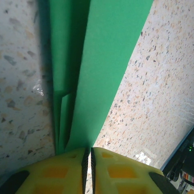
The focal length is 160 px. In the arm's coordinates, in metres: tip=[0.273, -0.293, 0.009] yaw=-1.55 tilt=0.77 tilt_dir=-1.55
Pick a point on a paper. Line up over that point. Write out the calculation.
Paper: pixel (106, 60)
Where the gripper would land: (88, 154)
Error right in the image ≈ 0.005 m
Error up in the image ≈ 0.056 m
Image right, in the arm's axes = (cos(yaw), sin(yaw)) = (cos(-1.55), sin(-1.55)) = (0.021, -1.000)
Image up, in the arm's axes = (-sin(yaw), cos(yaw)) = (1.000, 0.021)
Move = error right · image right + error up · image up = 0.005 · (0.021, -1.000) + 0.056 · (1.000, 0.021) = (0.056, -0.004) m
Goal = tip + move = (0.273, -0.293) + (0.056, -0.004) = (0.329, -0.297) m
Length of the move = √(0.056² + (-0.004)²) = 0.056 m
Lined up before moving (within 0.02 m)? 0.056 ≥ 0.02, so no
